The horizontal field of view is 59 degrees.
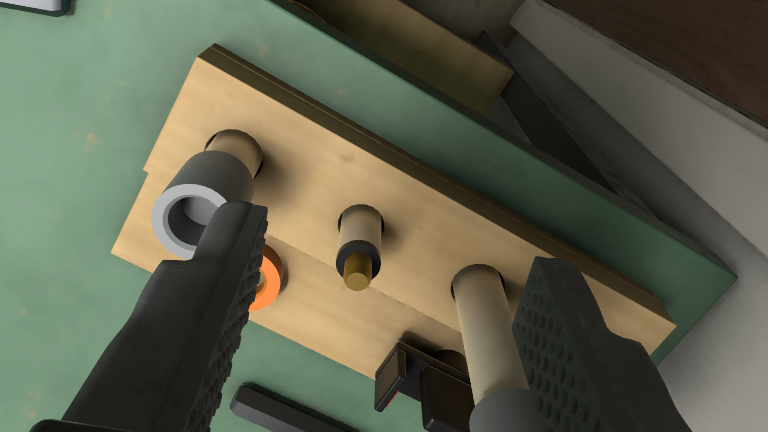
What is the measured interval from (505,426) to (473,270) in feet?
0.384

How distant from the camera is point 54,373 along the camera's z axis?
0.419 metres

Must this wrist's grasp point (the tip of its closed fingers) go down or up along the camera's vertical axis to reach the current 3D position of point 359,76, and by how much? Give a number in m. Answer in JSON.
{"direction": "up", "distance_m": 0.083}

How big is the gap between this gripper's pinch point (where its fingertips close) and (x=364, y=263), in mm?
139

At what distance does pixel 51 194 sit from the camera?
14.54 inches

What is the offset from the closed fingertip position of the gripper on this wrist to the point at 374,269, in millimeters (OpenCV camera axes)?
(-7, 12, 150)

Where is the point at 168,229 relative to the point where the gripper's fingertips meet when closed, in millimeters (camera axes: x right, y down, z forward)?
(-84, -7, 105)

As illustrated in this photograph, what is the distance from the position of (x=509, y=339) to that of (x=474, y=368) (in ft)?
0.069

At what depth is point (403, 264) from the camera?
13.64 inches

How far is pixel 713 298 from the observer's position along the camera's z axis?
0.397 metres

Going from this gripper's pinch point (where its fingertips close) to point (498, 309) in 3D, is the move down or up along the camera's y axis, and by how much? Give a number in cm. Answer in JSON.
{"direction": "down", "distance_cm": 3.1}

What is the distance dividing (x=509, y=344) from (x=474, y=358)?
0.016 meters

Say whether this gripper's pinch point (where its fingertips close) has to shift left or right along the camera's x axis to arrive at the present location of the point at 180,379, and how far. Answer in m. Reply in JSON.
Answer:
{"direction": "left", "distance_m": 0.030}

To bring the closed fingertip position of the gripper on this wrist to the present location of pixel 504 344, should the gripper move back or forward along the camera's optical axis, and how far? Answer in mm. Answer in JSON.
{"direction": "forward", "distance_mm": 133}

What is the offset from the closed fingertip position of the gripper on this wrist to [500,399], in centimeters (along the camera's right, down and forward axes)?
(4.0, 5.6, 9.7)

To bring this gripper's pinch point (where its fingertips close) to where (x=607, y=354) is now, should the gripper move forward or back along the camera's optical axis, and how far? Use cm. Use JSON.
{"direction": "back", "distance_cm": 3.6}

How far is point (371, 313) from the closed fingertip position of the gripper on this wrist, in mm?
239

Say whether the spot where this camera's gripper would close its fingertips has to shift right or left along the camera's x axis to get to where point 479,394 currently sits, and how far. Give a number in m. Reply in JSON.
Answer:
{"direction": "right", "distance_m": 0.035}

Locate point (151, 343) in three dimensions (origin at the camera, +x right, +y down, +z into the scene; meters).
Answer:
(-0.033, 0.018, 0.096)

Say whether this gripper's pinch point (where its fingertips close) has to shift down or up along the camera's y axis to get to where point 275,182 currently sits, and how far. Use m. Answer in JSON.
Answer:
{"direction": "up", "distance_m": 0.028}
